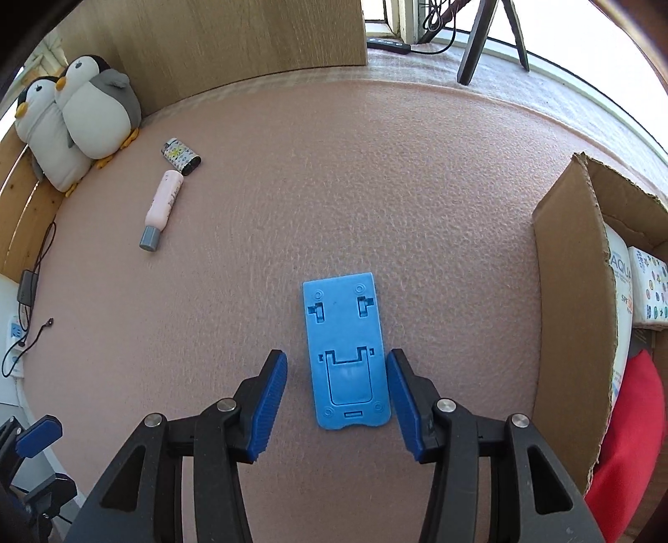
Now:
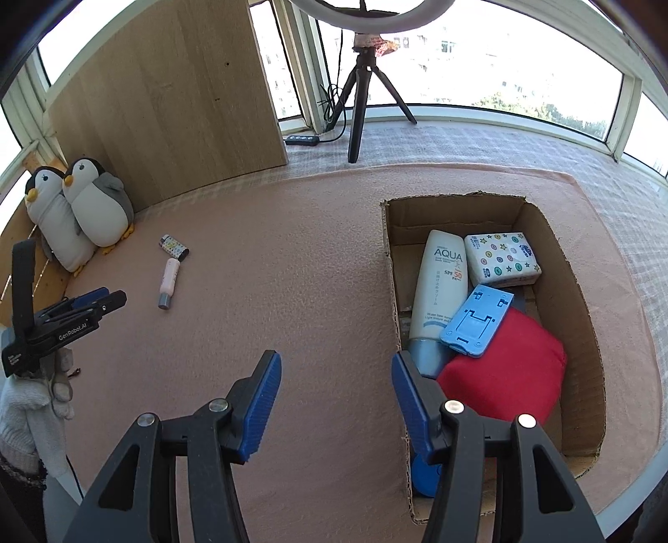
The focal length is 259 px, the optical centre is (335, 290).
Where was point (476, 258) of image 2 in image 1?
[642, 286]
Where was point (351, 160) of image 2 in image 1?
[462, 80]
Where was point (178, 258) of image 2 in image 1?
[181, 170]
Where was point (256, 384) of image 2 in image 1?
on the gripper
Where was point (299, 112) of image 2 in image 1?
[382, 17]
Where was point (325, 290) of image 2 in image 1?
[444, 267]
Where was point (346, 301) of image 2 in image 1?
[478, 298]
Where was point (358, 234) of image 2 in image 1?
[492, 184]
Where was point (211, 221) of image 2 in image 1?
[242, 121]
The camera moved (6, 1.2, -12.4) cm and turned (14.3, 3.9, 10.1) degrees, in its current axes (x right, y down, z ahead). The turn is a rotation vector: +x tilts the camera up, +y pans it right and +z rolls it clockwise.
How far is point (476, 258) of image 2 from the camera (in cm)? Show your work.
Same point in image 1: (642, 286)
Lens distortion: too large to triangulate
Estimated depth ≈ 20.9 cm
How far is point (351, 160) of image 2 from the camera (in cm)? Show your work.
Same point in image 1: (462, 80)
Lens distortion: too large to triangulate
Estimated depth ≈ 36.5 cm
